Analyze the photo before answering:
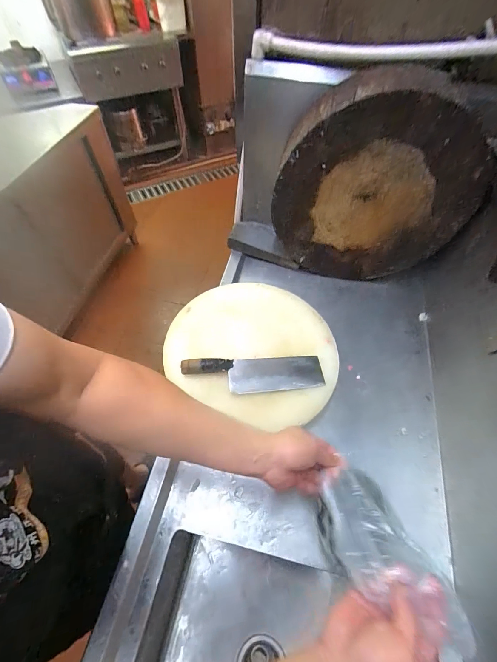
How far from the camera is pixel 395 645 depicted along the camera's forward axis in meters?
0.26

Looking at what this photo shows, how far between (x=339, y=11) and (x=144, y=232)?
1.58 meters

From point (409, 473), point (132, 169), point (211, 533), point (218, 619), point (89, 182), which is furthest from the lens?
point (132, 169)

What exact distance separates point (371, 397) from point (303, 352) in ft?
0.59

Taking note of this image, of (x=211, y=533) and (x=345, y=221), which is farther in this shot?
(x=345, y=221)

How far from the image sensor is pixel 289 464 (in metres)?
0.37

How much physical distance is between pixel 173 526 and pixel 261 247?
0.71m

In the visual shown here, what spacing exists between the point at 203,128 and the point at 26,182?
1.50 metres

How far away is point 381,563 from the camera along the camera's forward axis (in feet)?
1.02

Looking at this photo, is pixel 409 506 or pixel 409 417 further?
pixel 409 417

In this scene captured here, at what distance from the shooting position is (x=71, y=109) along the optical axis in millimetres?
1412

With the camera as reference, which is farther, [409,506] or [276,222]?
[276,222]

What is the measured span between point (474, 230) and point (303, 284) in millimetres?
387

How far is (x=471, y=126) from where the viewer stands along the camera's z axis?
51.1 centimetres

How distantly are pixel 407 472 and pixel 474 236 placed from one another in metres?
0.52

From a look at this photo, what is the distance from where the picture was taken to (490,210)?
1.997 feet

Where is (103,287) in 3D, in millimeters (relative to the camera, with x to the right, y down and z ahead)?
(-863, -256, 1724)

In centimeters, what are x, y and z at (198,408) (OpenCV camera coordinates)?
(-6.6, 10.1, 37.1)

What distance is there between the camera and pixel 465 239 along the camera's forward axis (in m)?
0.66

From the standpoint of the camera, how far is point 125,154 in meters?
2.22

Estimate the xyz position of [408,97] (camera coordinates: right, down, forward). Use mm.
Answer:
(260, -381, 497)

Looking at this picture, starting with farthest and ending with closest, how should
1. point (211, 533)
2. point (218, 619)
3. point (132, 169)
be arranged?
point (132, 169)
point (218, 619)
point (211, 533)

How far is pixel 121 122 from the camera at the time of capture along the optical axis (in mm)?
2064
